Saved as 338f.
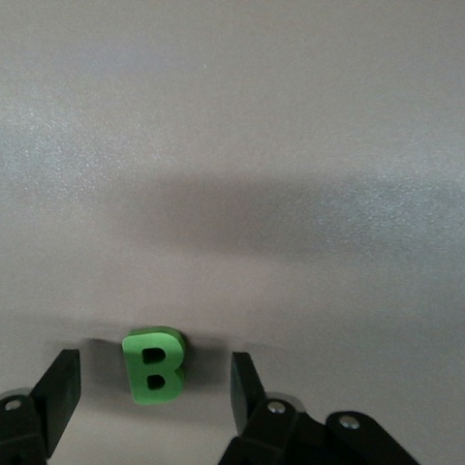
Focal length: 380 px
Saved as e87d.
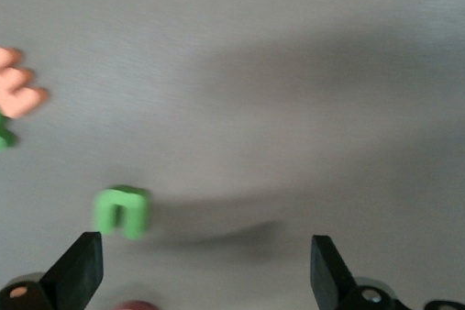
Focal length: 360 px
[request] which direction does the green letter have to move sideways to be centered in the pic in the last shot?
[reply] Right
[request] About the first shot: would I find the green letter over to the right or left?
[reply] Left
